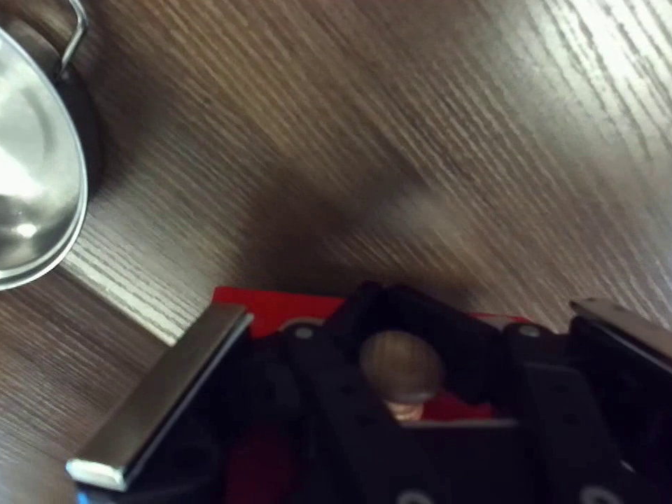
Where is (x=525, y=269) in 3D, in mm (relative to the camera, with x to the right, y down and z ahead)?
(74, 7, 206)

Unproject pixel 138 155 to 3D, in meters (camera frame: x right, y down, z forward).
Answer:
(-0.072, -0.035, 0.183)

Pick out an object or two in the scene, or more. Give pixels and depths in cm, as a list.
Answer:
- round brownish knob (401, 365): 14.4 cm

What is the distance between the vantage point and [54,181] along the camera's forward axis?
185 millimetres

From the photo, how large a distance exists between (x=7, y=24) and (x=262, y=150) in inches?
3.41

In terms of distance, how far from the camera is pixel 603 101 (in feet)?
0.576

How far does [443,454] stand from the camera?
91 mm

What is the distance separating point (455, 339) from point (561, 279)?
0.088 metres

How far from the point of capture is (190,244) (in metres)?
0.201

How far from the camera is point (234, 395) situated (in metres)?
0.116

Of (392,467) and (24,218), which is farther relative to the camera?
(24,218)

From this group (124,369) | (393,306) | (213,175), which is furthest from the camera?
(124,369)

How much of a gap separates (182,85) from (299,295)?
0.279ft

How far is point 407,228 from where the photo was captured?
19.8 centimetres

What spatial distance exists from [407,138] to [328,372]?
105 millimetres

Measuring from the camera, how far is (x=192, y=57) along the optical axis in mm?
168

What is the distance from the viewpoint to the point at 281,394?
11.2 centimetres

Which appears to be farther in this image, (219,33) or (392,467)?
(219,33)
